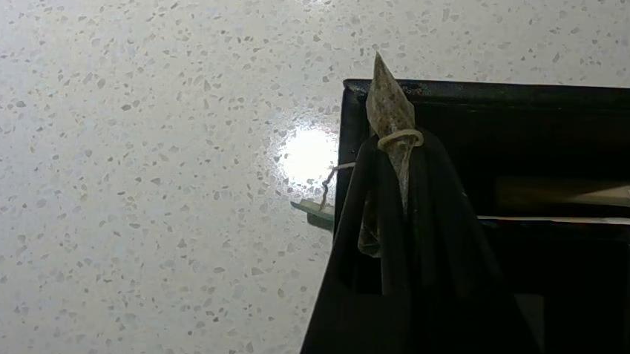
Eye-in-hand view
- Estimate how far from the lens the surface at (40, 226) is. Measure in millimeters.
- Maybe 236 millimeters.
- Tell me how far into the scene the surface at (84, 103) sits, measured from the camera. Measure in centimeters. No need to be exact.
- The depth is 25 centimeters.
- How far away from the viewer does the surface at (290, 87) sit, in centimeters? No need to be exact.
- I'd say 23 centimeters.
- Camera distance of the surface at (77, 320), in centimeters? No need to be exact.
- It's roughly 23 centimeters from the lens.
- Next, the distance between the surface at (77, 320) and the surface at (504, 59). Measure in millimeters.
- Around 232 millimeters, point to point.
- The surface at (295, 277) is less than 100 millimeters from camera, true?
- No.
